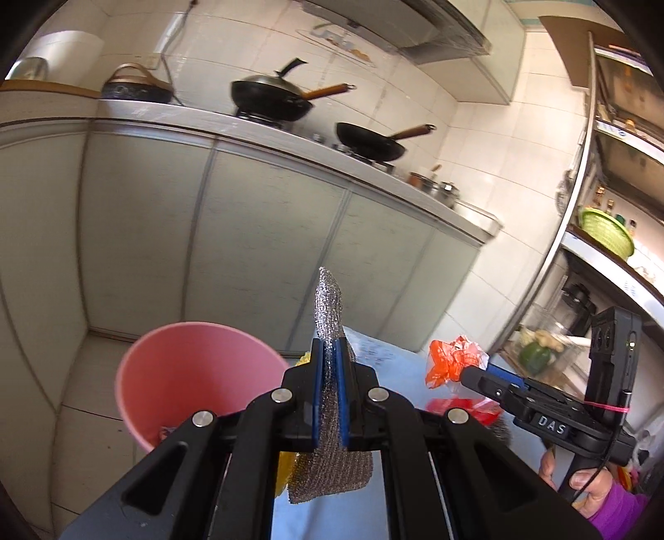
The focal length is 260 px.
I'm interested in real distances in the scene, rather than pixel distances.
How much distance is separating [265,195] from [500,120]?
1.320 metres

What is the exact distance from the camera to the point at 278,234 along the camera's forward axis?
2.319 ft

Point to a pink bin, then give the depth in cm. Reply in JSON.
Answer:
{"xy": [195, 374], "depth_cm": 34.4}

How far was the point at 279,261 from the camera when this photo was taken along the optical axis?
2.472 feet

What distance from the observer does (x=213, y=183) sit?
0.566 metres

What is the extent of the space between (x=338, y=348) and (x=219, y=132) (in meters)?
0.605

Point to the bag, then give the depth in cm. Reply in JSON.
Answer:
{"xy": [452, 359], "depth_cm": 19.9}

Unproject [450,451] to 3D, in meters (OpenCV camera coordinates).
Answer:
(0.035, 0.050, 0.057)

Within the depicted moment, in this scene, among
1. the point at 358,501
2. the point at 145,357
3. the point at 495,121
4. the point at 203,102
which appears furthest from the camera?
the point at 495,121

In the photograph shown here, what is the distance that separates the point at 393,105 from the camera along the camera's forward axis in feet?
3.676

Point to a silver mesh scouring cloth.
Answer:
[330,303]

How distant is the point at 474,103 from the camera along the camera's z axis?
3.620 feet

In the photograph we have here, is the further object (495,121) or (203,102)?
(495,121)

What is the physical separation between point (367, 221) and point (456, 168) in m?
0.887

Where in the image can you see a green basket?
[606,229]

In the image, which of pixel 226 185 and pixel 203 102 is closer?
pixel 226 185

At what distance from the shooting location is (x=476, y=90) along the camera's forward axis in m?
0.968

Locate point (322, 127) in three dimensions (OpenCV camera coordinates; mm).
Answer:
(-42, -752, 1084)

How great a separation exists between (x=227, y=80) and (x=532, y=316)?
1.455 meters

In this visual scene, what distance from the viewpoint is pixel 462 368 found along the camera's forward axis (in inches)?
7.53

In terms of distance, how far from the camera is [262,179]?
610 millimetres
